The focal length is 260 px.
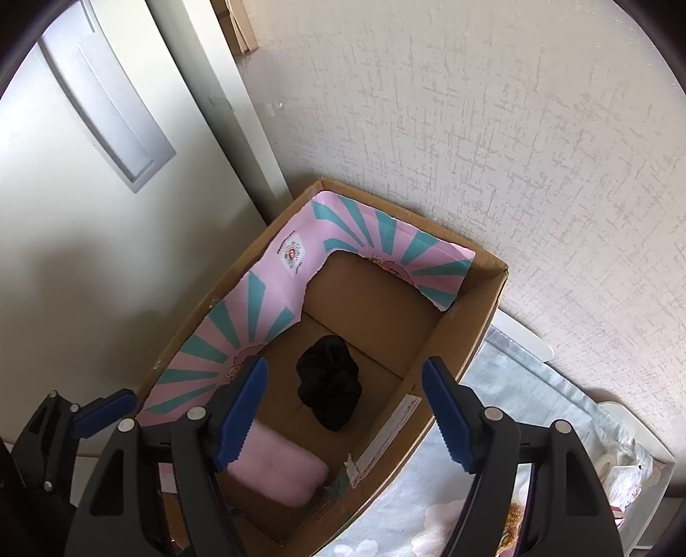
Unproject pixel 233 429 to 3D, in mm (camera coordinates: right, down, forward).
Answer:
(-35, 45, 71)

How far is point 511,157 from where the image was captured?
10.2 cm

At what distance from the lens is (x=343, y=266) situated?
27.1cm

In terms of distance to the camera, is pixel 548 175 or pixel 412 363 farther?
pixel 412 363

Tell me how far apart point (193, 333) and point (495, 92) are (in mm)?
240

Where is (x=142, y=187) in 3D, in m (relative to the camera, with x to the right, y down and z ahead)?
(-0.154, -0.080, 0.148)

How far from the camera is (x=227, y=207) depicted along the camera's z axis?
229 mm

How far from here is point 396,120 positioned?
0.133 meters

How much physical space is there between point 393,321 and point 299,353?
3.66 inches

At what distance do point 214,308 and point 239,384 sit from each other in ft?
0.366

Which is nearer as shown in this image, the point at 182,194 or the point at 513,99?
the point at 513,99

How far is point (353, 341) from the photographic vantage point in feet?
0.786

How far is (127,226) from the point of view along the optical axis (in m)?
0.152

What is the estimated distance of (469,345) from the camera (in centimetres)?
14.3

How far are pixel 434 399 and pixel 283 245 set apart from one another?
0.163 m

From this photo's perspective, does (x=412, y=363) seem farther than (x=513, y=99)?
Yes

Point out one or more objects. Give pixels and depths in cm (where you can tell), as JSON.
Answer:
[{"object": "open cardboard box", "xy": [459, 351], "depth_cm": 14.9}, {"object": "pink fluffy cloth", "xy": [279, 471], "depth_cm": 18.6}, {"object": "floral cloth", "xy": [506, 386], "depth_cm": 19.3}, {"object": "textured wall", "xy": [472, 129], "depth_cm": 10.6}, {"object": "recessed handle", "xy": [111, 107]}, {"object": "black bundled cloth", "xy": [330, 392], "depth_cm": 20.0}]

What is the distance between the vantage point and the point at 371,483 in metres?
0.120
